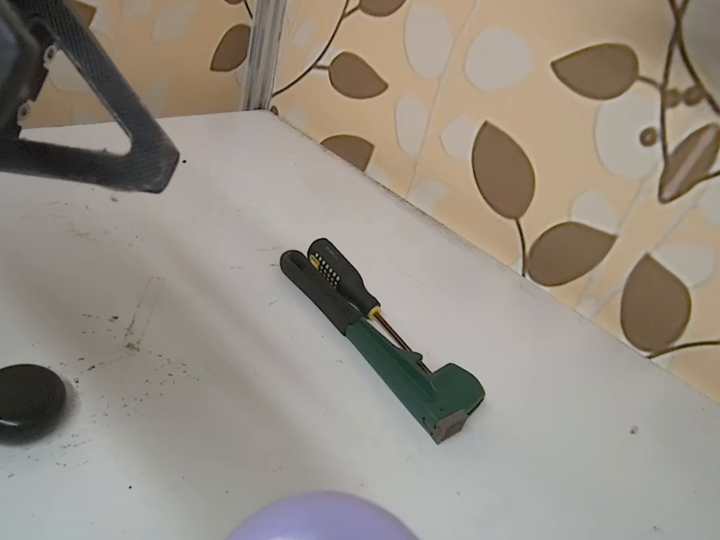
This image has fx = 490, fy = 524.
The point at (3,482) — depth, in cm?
about 24.1 cm
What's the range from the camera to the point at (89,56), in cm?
about 17.2 cm
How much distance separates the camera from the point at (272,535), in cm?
about 8.3 cm
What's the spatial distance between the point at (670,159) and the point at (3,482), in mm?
about 616 mm
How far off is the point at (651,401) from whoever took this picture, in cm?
about 50.3 cm
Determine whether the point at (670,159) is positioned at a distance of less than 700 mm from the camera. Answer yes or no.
yes
